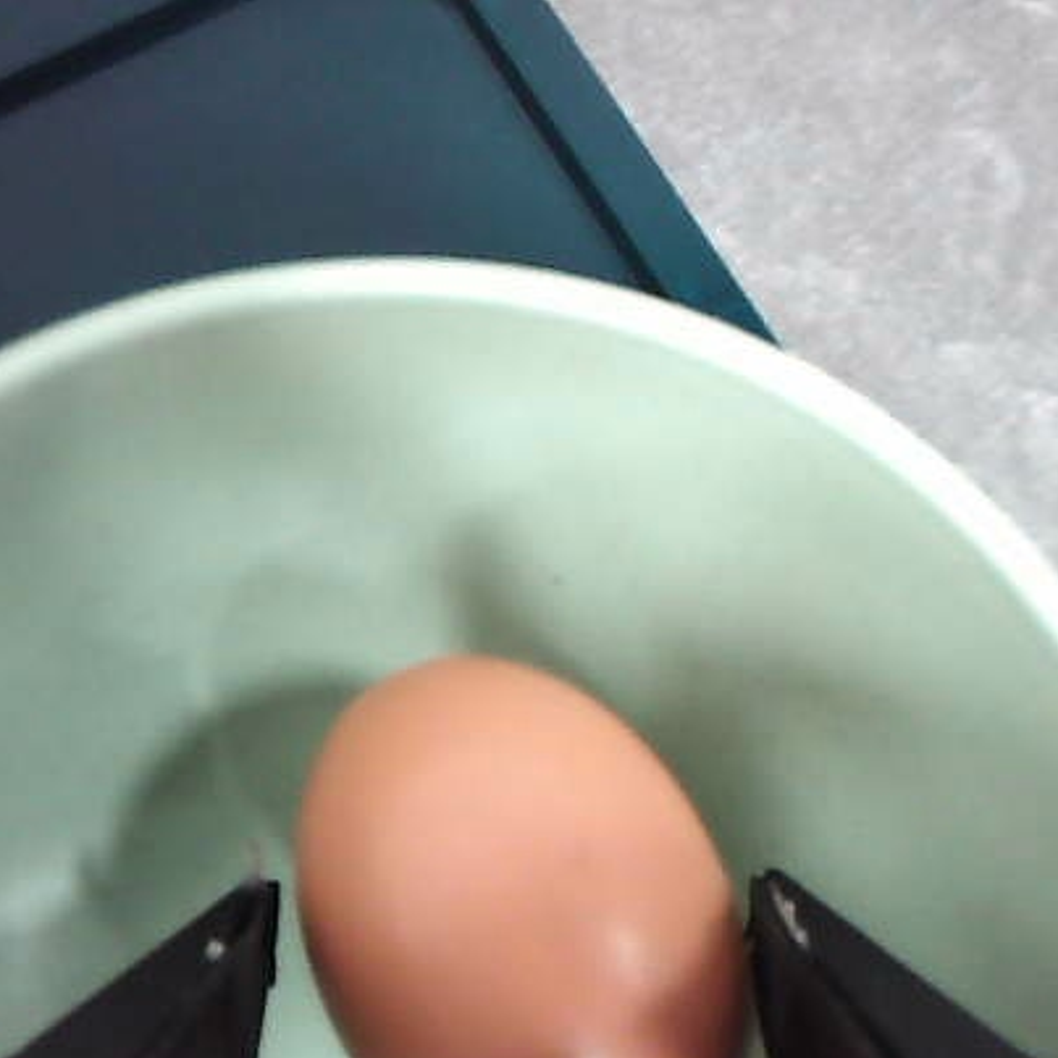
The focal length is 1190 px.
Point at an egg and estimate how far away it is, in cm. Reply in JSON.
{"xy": [518, 904], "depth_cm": 10.7}
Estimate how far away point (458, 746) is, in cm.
11.5
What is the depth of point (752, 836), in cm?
14.4
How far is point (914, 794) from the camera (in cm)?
12.3
